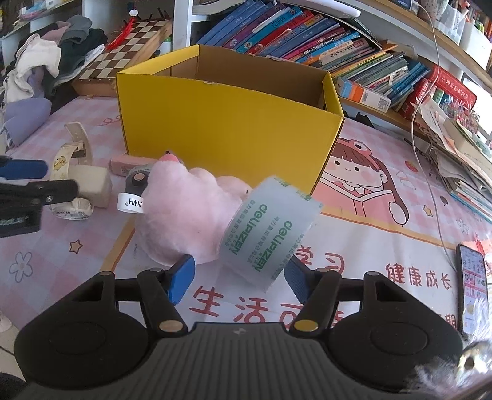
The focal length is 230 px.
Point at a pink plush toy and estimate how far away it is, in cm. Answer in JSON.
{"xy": [188, 212], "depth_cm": 14.4}
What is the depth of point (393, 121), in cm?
46.1
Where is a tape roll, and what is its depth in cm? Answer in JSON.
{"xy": [271, 231], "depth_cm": 13.9}
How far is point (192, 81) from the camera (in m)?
0.183
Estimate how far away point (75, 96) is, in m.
0.405
